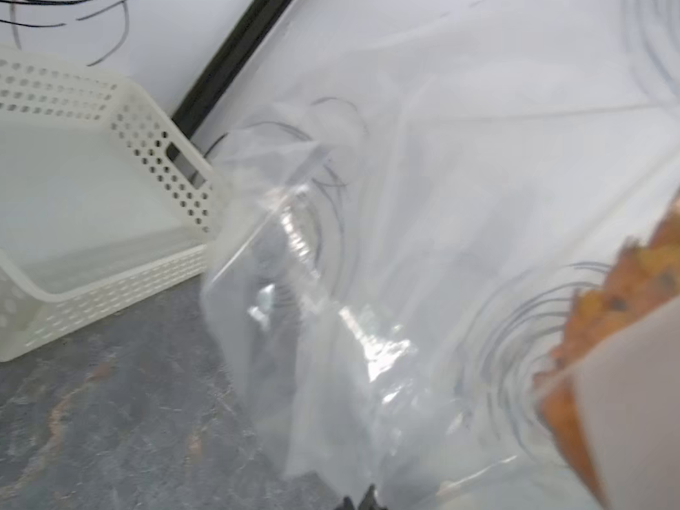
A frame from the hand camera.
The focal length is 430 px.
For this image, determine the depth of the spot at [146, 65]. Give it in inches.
23.5 inches.

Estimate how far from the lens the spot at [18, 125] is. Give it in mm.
491 millimeters.

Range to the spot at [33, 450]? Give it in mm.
294 millimeters.

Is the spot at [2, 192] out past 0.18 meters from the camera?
Yes.

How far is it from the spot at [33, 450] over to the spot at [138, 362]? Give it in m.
0.116 meters.

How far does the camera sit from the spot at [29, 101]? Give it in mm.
491 millimeters.

